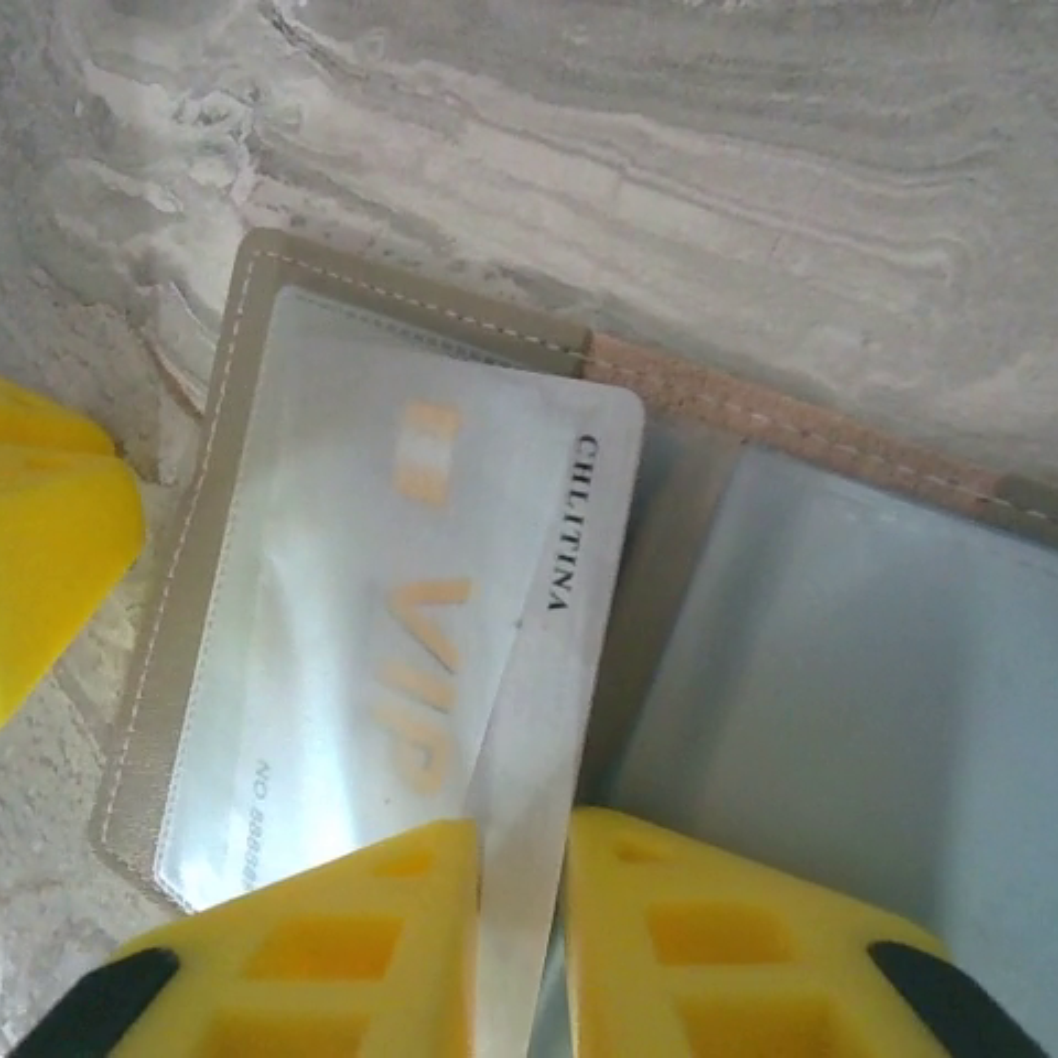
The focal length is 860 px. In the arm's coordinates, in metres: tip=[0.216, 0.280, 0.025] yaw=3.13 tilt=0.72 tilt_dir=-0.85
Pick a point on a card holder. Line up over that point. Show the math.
Card holder: at (904, 673)
Going straight down, the gripper lands at: (524, 855)
Gap right in the picture ≈ 0.038 m
Gap up in the picture ≈ 0.019 m
Picture right, in the arm's axes = (cos(yaw), sin(yaw)) = (cos(3.13), sin(3.13)) = (-1.000, 0.012)
Picture up, in the arm's axes = (-sin(yaw), cos(yaw)) = (-0.012, -1.000)
Move = gap right × picture right + gap up × picture up = 0.038 × (-1.000, 0.012) + 0.019 × (-0.012, -1.000) = (-0.038, -0.019) m
Goal = tip + move = (0.216, 0.280) + (-0.038, -0.019) = (0.178, 0.261) m
Length of the move = √((-0.038)² + (-0.019)²) = 0.042 m
Already lined up (within 0.02 m)? 0.042 ≥ 0.02, so no
